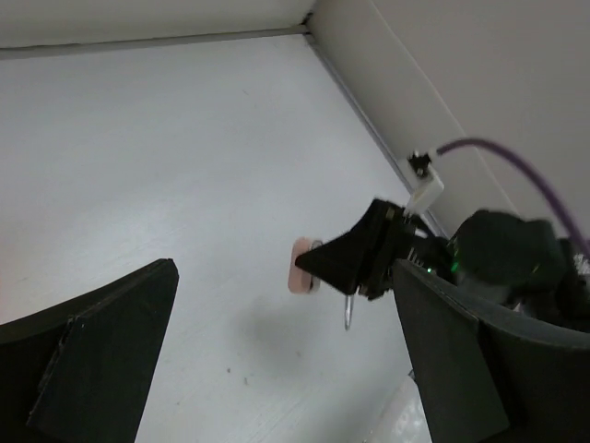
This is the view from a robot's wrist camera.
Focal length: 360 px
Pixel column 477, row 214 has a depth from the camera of 27.2 cm.
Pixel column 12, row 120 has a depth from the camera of 43.3 cm.
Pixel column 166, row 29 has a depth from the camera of 61.1 cm.
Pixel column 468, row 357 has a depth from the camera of 8.5 cm.
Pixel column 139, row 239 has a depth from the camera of 46.1 cm.
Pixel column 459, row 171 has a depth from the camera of 80.3 cm.
